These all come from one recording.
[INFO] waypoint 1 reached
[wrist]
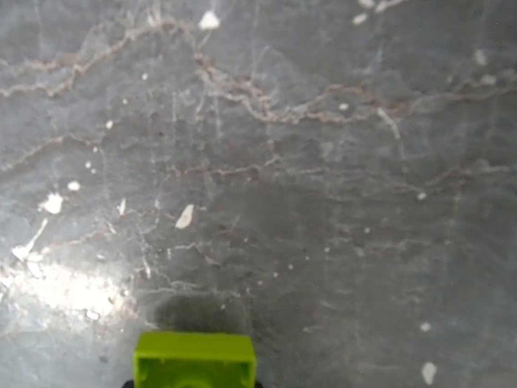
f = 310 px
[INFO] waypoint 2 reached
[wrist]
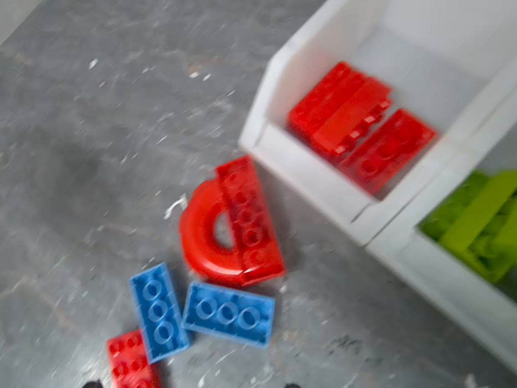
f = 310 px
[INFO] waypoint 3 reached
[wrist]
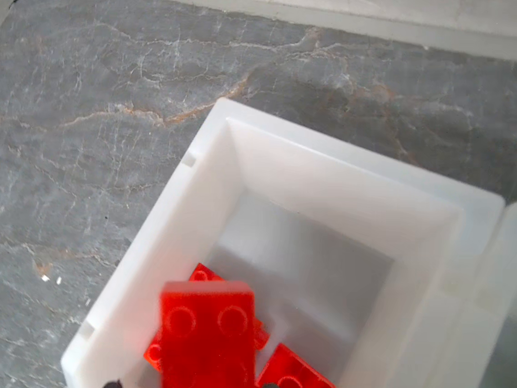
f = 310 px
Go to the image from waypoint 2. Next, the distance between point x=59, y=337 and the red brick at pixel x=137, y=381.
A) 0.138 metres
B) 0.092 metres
B
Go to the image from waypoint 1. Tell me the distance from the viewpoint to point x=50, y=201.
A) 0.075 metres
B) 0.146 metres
A
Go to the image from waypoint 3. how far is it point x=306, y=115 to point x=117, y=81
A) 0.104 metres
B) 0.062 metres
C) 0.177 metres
C
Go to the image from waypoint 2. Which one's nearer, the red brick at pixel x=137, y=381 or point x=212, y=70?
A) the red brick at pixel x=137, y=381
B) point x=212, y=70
A
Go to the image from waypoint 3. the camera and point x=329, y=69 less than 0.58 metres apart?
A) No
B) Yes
B
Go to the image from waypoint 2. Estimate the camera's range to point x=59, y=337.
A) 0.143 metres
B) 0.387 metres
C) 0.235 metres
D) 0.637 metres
C
